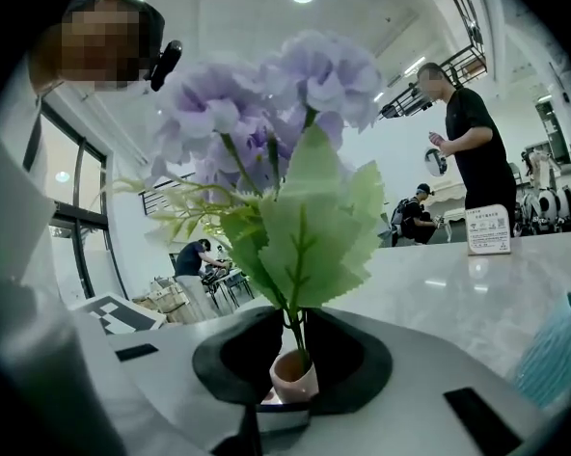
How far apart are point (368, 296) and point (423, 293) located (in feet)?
0.420

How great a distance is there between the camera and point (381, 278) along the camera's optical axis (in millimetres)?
354

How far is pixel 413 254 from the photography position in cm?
38.1

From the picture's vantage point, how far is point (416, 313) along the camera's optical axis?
0.179 m

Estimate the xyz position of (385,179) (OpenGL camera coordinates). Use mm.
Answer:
(2327, 1165, -2919)

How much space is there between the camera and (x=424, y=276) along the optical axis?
258mm

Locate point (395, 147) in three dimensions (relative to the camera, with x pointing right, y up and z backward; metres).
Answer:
(2.410, 1.817, -2.513)

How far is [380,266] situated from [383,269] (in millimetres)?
29

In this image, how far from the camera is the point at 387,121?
2.499 m

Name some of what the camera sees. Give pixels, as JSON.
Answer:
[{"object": "green stems", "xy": [297, 333]}, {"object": "ribbed teal vase", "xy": [557, 358]}]

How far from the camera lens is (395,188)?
2.740m

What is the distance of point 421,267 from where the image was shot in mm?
299

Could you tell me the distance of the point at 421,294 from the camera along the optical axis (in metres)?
0.215
